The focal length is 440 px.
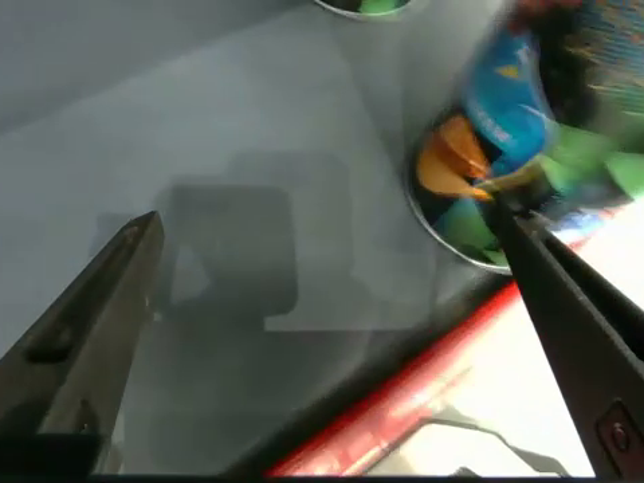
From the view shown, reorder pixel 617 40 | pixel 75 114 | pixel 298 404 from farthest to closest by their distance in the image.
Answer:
pixel 75 114, pixel 298 404, pixel 617 40

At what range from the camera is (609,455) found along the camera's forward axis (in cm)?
8.5

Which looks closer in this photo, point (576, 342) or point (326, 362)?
point (576, 342)

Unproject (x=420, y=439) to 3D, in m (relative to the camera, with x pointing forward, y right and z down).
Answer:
(0.150, 0.034, 0.068)

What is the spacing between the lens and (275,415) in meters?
0.133

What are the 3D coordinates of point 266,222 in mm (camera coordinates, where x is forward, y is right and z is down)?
(158, -20, -7)

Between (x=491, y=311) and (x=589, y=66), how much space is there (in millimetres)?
92

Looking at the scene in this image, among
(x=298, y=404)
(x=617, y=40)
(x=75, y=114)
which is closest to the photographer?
(x=617, y=40)

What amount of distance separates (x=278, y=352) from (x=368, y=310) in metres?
0.034

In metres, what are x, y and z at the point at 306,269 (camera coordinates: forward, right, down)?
(0.153, -0.006, 0.010)

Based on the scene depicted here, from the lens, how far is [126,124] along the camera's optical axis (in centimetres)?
16.6

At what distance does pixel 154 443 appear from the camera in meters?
0.125

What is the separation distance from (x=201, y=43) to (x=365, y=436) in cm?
16.8

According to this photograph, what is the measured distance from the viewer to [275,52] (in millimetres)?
188

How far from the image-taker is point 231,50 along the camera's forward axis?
0.610 feet

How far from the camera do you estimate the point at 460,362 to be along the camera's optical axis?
0.156 meters

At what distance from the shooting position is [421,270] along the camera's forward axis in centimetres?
15.8

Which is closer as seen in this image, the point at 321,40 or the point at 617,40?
the point at 617,40

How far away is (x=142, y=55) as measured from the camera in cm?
17.9

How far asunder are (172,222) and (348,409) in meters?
0.088

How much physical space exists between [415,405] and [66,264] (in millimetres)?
127

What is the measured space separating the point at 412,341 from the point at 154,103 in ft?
0.437

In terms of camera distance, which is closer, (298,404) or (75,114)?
(298,404)
